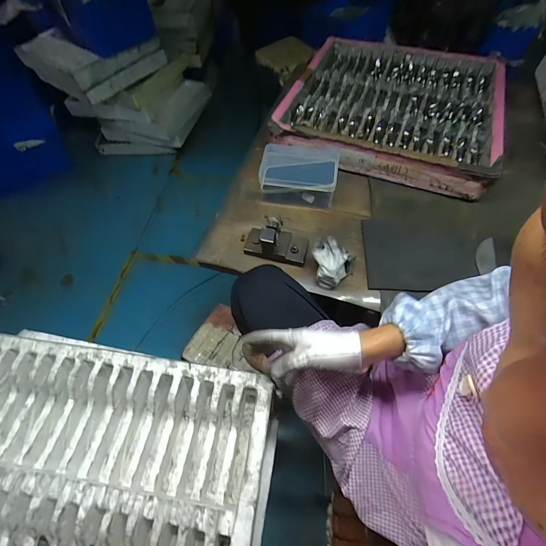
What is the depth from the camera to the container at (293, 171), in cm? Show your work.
Edge pixels: (258, 174), (337, 174)
True size across the view ≈ 19.4 cm
Size in the image = 337 - 258 = 79 px
Focal length ≈ 290 px
Depth = focal length * true size / size in the image = 290 * 19.4 / 79 = 71.2 cm
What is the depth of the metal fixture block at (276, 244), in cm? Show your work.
Edge pixels: (249, 232), (308, 247)
True size across the view ≈ 12.8 cm
Size in the image = sqrt((308 - 249)^2 + (247 - 232)^2) = 61 px
Depth = focal length * true size / size in the image = 290 * 12.8 / 61 = 60.9 cm
